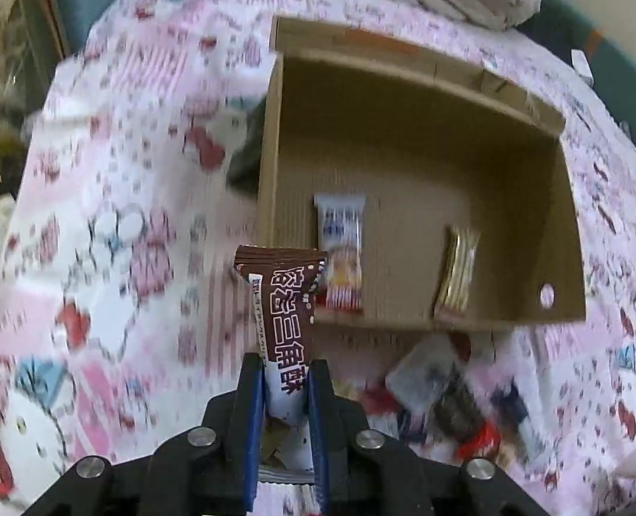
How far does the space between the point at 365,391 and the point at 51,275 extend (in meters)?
0.281

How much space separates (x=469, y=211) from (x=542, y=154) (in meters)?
0.103

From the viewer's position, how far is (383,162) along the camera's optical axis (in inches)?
13.55

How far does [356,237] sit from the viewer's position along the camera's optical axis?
30.4cm

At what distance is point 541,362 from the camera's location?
12.69 inches

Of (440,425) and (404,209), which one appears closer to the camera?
(440,425)

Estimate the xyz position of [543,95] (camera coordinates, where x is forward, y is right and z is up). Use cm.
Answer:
(66.6, 53.1, 38.0)

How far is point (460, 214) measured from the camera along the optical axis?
0.355 meters

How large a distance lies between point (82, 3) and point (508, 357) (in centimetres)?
67.5

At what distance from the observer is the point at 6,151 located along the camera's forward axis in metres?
0.488

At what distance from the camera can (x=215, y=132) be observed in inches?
14.00

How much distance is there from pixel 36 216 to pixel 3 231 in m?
0.672

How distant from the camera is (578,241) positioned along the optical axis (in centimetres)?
27.0

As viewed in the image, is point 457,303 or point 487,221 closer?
point 457,303

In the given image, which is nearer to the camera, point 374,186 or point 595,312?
point 374,186

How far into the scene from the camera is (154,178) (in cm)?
31.2

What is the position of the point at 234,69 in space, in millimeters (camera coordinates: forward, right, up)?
(430, -105, 254)

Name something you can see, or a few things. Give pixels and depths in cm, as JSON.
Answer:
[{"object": "brown-and-white snack packet", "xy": [284, 328], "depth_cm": 11.7}]
